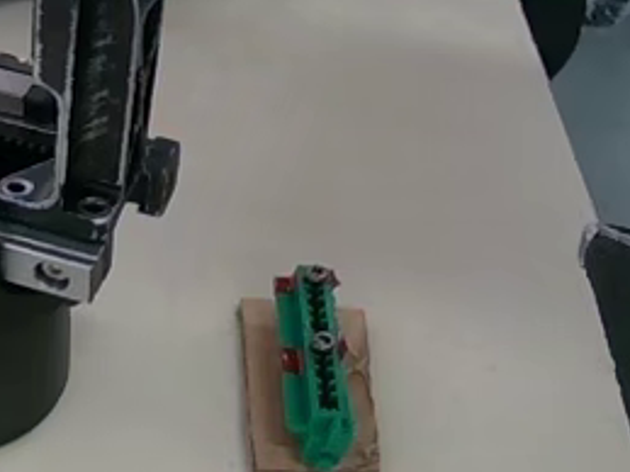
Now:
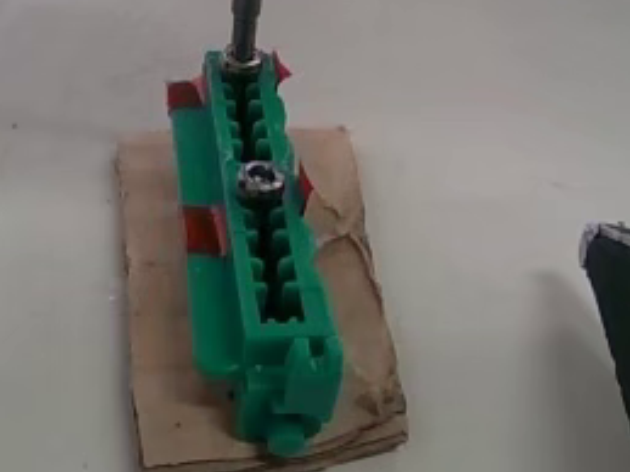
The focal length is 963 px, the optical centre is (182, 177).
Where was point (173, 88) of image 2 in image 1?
[277, 281]
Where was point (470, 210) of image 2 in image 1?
[414, 363]
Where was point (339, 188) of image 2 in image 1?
[357, 344]
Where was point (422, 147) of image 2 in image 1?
[391, 327]
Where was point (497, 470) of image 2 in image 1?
out of view
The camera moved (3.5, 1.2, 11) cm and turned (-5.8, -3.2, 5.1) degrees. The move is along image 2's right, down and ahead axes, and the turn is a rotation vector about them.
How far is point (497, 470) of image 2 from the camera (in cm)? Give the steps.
Same point in image 1: out of view, so can't triangulate
Estimated depth ≈ 9.1 cm
